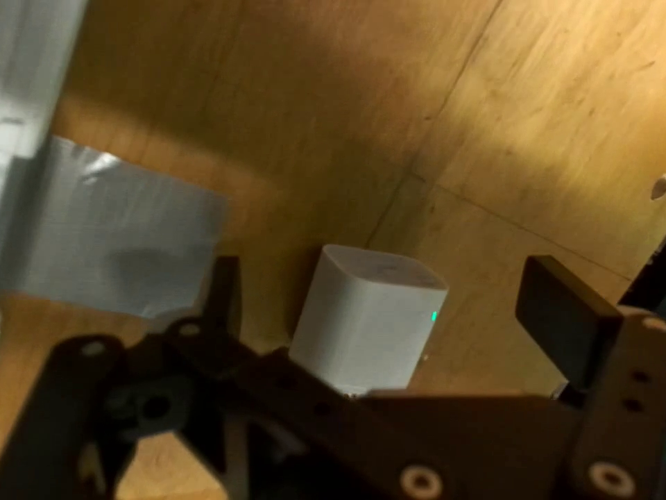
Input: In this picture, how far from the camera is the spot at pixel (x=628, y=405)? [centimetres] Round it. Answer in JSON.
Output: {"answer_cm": 9}
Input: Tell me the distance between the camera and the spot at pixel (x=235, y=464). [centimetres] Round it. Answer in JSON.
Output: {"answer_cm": 10}
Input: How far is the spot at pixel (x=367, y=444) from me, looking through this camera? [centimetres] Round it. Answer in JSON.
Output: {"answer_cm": 7}
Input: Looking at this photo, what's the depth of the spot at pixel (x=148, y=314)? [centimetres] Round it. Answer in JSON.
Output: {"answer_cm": 17}
